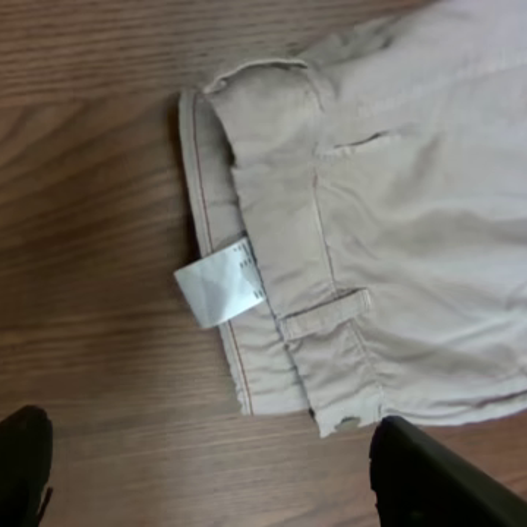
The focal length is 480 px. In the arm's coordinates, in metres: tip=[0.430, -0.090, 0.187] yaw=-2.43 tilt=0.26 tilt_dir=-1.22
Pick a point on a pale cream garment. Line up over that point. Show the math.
Pale cream garment: pixel (445, 158)
Going straight down, the gripper lands at: (183, 252)
Error right in the picture: about 0.155 m
Error up in the picture: about 0.057 m
Picture right, in the arm's axes = (cos(yaw), sin(yaw)) = (cos(-2.43), sin(-2.43)) = (-0.757, -0.653)
Picture up, in the arm's axes = (-sin(yaw), cos(yaw)) = (0.653, -0.757)
Move = error right * picture right + error up * picture up = 0.155 * (-0.757, -0.653) + 0.057 * (0.653, -0.757) = (-0.080, -0.144) m
Target = tip + move = (0.430, -0.090) + (-0.080, -0.144) = (0.350, -0.234) m
Length of the move = sqrt((-0.080)^2 + (-0.144)^2) = 0.165 m
Lined up before moving (within 0.02 m)? 0.165 >= 0.02, so no
